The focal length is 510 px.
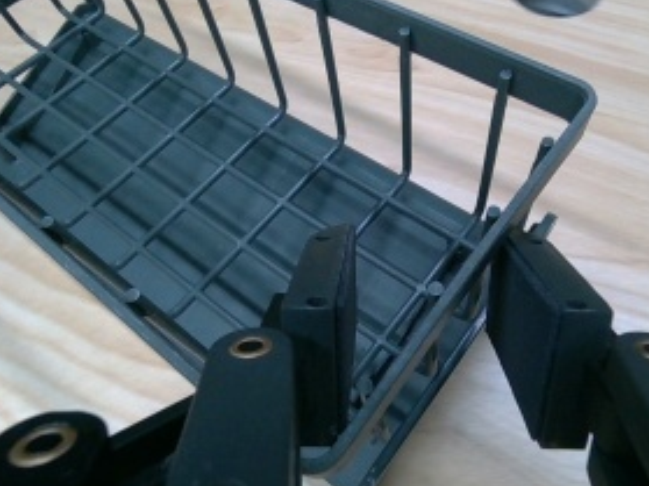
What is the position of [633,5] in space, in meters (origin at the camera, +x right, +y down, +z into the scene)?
(0.165, -0.127, 0.254)

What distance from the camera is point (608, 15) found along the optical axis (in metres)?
0.253

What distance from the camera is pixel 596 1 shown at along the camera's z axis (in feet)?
0.854

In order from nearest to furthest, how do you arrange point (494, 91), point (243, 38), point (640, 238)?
point (640, 238)
point (494, 91)
point (243, 38)

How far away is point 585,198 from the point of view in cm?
20.1

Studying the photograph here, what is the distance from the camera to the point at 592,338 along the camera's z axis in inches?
2.83

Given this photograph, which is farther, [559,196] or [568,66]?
[568,66]

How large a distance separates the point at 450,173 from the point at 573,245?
60 mm

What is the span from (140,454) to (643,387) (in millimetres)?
65

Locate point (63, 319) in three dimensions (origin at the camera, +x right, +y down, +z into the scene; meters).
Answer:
(-0.102, 0.031, 0.212)

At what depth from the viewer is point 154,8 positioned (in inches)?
12.20

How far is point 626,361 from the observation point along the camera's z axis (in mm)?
64

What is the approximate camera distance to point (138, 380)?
194 millimetres

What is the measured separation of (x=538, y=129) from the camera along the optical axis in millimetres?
223

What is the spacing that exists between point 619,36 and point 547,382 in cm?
24.2

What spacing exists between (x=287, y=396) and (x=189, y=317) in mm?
131

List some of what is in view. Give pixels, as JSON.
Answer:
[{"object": "basket", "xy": [575, 101]}]

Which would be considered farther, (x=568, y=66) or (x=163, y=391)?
(x=568, y=66)
